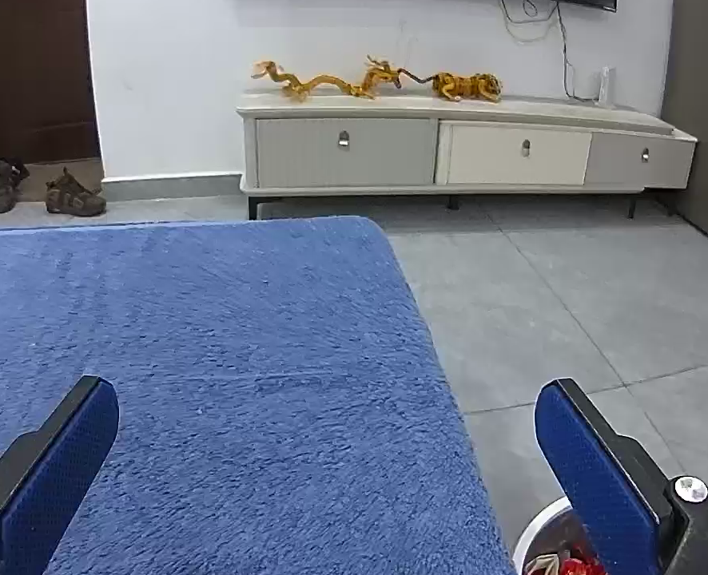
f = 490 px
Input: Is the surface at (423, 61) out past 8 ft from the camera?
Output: No
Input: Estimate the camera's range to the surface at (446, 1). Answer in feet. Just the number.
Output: 5
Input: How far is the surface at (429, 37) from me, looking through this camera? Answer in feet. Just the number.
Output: 5
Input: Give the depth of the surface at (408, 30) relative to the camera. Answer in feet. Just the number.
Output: 5
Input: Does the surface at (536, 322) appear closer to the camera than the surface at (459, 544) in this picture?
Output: No
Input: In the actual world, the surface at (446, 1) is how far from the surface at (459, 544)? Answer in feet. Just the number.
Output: 6
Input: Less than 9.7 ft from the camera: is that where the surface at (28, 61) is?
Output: Yes
